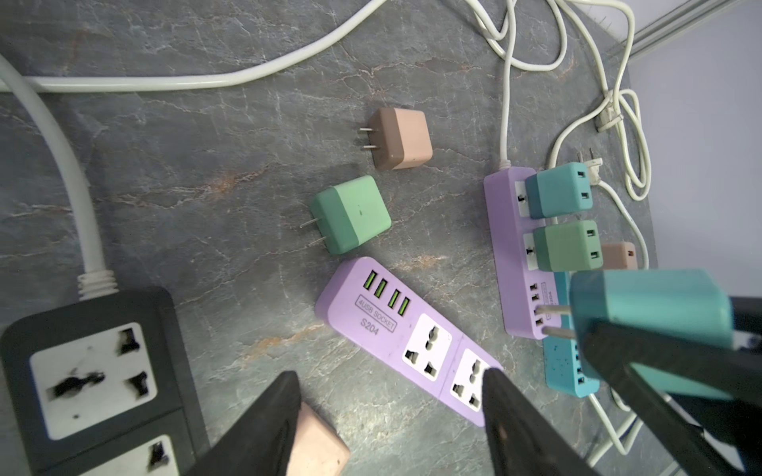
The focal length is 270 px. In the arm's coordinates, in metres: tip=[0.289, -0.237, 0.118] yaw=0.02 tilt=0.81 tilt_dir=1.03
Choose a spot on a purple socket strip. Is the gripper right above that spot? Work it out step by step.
Purple socket strip: at (412, 341)
Spot straight below the gripper: (308, 340)
Gap right in the picture ~ 0.064 m
Gap up in the picture ~ -0.002 m
Picture right, in the arm's axes = (cos(yaw), sin(yaw)) = (cos(0.02), sin(0.02)) = (1.000, 0.020)
Picture up, in the arm's axes = (-sin(yaw), cos(yaw)) = (-0.020, 1.000)
Move = gap right * picture right + gap up * picture up = 0.064 * (1.000, 0.020) + (-0.002) * (-0.020, 1.000) = (0.064, -0.001) m
New position = tip + move = (0.289, -0.237) + (0.064, -0.001) = (0.353, -0.238) m
Length of the move = sqrt(0.064**2 + (-0.001)**2) = 0.064 m
Lined up (within 0.02 m)? 0.064 >= 0.02, so no
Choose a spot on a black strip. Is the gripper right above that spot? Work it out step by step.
Black strip: at (95, 371)
Spot straight below the gripper: (308, 340)
Gap right in the picture ~ -0.098 m
Gap up in the picture ~ 0.001 m
Picture right, in the arm's axes = (cos(yaw), sin(yaw)) = (cos(0.02), sin(0.02)) = (1.000, 0.020)
Picture up, in the arm's axes = (-sin(yaw), cos(yaw)) = (-0.020, 1.000)
Move = gap right * picture right + gap up * picture up = -0.098 * (1.000, 0.020) + 0.001 * (-0.020, 1.000) = (-0.098, -0.001) m
New position = tip + move = (0.289, -0.237) + (-0.098, -0.001) = (0.191, -0.238) m
Length of the move = sqrt((-0.098)**2 + (-0.001)**2) = 0.098 m
Lined up (within 0.02 m)? 0.098 >= 0.02, so no
